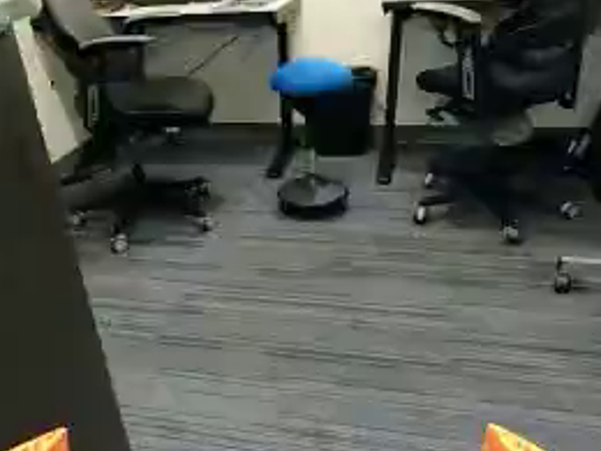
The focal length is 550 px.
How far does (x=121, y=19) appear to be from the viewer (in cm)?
256.8

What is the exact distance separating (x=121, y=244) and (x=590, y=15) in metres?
1.80

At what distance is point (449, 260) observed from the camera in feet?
6.79

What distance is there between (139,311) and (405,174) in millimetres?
1558

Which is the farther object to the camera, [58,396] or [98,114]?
[98,114]

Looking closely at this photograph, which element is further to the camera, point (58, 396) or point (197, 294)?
point (197, 294)

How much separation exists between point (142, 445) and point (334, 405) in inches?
19.87

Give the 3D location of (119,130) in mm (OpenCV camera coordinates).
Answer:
(-681, -346, 2109)

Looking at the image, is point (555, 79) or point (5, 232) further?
point (555, 79)

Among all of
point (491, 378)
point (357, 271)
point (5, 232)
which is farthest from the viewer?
point (357, 271)

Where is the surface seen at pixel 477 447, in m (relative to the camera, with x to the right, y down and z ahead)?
(0.423, 0.530, 1.276)

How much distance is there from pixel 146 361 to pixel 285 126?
178.7 cm

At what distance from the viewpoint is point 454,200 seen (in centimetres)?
243.5

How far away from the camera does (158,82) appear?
2.31 m

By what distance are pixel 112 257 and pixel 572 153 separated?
2222 millimetres

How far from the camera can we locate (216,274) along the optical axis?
2.02m

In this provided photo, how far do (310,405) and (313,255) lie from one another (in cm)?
80.3

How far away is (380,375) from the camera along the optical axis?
151.1 centimetres

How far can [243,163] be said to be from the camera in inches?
120.26

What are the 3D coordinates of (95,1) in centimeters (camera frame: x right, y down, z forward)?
(-103.5, -110.8, 293.1)

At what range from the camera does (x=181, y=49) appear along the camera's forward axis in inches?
127.20

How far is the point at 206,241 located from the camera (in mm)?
2251

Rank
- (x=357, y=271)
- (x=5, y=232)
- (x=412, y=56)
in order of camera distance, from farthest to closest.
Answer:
(x=412, y=56) → (x=357, y=271) → (x=5, y=232)
